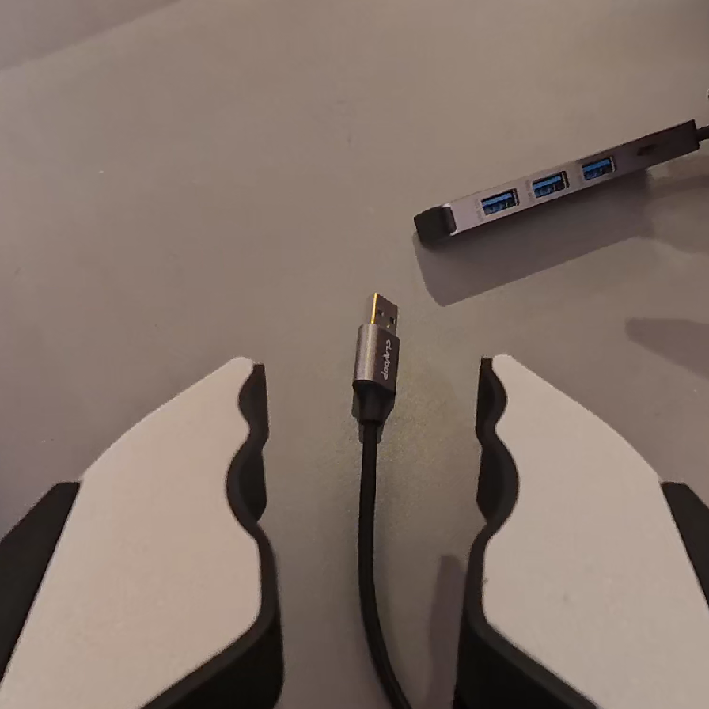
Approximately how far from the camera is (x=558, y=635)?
67mm

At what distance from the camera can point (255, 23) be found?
0.297 meters

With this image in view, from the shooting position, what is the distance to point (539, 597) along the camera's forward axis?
0.071 meters

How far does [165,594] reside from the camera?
73 millimetres

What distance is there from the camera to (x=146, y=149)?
0.866 feet

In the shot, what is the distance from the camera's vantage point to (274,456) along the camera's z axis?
8.05 inches

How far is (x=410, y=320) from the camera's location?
0.746 ft

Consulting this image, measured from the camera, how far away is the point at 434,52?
288 mm

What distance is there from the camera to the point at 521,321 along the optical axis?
226 mm
